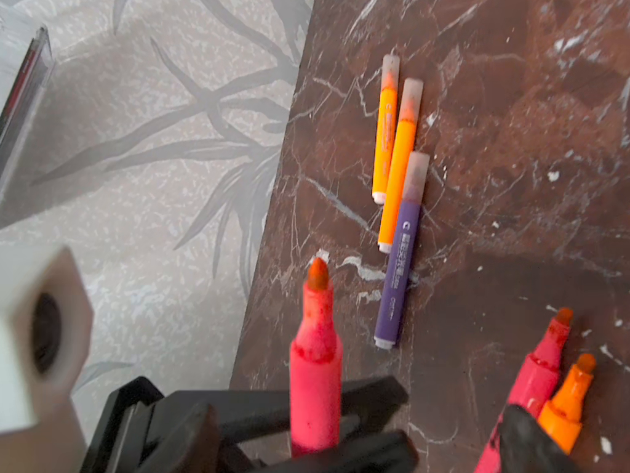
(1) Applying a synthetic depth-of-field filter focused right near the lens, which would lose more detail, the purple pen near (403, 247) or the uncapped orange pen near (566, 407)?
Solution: The purple pen
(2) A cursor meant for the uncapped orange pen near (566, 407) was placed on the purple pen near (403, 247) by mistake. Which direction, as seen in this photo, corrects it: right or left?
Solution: Right
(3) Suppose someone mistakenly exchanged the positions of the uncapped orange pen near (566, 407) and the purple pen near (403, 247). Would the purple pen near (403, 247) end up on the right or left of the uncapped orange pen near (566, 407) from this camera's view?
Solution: Right
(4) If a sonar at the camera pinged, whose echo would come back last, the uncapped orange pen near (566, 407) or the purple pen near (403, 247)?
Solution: The purple pen
